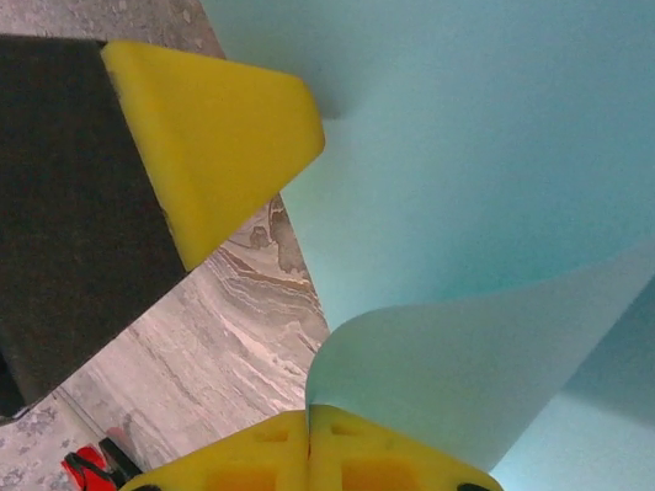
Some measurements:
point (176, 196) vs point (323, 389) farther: Point (323, 389)
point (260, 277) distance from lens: 6 inches
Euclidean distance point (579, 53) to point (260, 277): 4 inches
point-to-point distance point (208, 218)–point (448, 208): 2 inches
